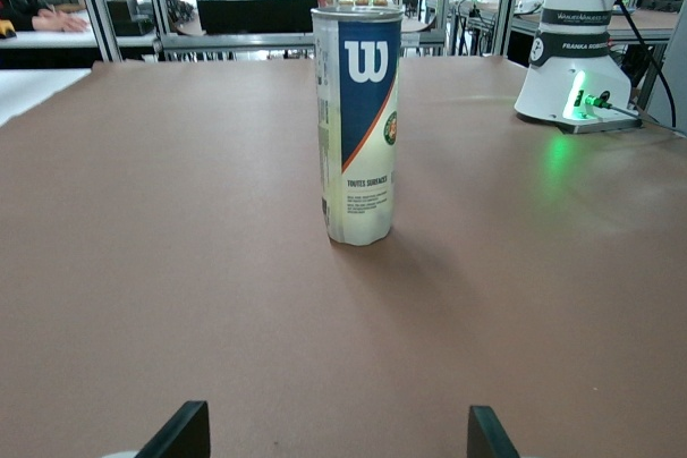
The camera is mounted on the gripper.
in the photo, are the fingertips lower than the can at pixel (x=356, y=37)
Yes.
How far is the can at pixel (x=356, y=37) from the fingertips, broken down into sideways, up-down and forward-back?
Roughly 0.2 cm right, 22.1 cm up and 19.5 cm forward.
